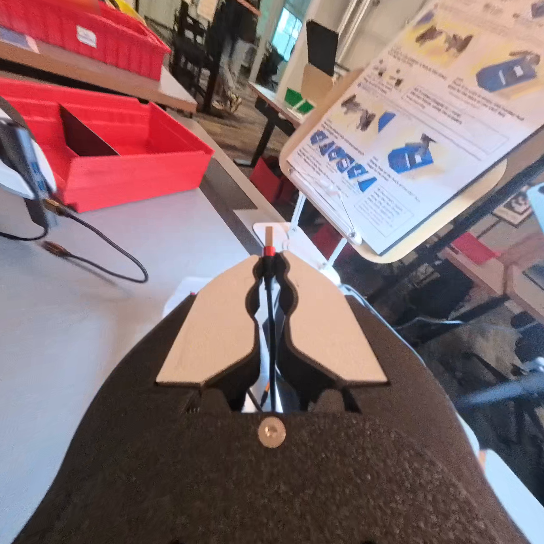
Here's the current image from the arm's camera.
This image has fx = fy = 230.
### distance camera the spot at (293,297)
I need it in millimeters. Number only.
94

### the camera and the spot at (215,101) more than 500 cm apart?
No.

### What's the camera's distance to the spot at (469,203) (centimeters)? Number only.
33.2

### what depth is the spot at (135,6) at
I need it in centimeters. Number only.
332.9

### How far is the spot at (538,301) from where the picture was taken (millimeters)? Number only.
1225

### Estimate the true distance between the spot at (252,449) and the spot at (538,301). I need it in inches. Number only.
73.2

